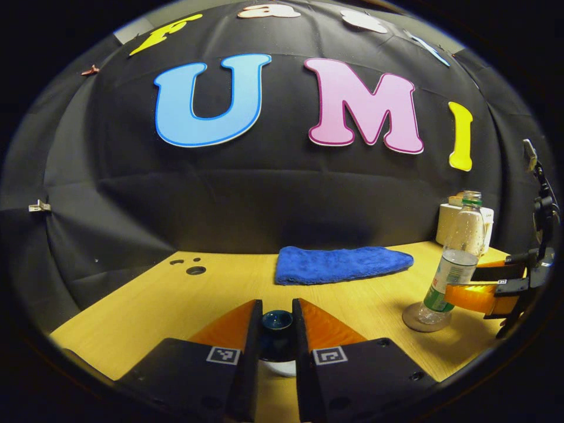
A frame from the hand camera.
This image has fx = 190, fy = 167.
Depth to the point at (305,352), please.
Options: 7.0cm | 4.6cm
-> 7.0cm
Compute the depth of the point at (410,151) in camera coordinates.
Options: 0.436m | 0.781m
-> 0.436m
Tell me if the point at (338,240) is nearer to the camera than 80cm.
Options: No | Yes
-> Yes
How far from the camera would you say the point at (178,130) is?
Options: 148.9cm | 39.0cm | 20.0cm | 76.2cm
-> 39.0cm
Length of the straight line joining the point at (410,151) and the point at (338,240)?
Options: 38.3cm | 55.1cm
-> 38.3cm
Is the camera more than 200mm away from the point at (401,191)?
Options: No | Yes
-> Yes
